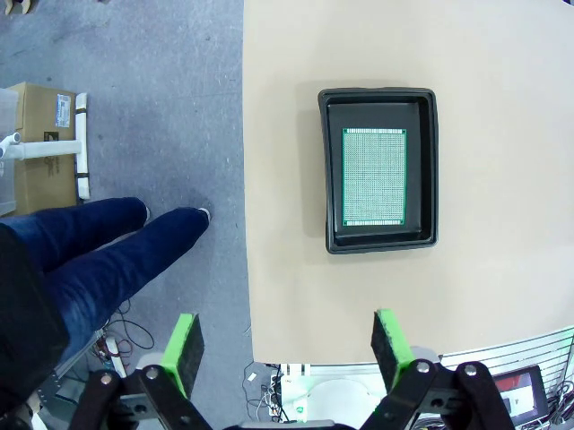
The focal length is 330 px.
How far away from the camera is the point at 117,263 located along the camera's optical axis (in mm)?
759

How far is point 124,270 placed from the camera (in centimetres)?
77.1

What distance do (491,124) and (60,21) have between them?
1.874 metres

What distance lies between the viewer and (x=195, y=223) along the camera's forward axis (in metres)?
1.202

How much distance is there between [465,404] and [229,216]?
127.2 centimetres

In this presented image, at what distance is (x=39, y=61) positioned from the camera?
1189 mm

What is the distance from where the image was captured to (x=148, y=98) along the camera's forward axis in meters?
1.221

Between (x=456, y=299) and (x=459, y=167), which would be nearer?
(x=459, y=167)

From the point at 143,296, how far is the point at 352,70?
1.438m

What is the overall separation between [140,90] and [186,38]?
0.301 m

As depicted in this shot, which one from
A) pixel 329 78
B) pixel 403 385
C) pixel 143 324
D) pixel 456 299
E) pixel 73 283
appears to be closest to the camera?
pixel 403 385

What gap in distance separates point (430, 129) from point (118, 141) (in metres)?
1.322

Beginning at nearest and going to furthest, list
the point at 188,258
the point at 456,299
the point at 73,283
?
the point at 456,299 < the point at 73,283 < the point at 188,258

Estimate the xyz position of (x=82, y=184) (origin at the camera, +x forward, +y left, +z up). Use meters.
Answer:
(1.307, 0.969, 0.165)

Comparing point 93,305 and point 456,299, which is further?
point 93,305

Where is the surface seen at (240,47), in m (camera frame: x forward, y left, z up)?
(1.158, 0.185, 0.684)

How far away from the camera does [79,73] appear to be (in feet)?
3.943

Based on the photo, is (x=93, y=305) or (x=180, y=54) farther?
(x=180, y=54)

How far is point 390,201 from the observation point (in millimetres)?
389

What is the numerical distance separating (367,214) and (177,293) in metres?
1.239

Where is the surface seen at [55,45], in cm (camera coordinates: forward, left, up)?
(117.0, 119.1, 89.3)

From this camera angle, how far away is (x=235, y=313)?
141.8 cm

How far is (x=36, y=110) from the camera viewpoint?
0.983 m
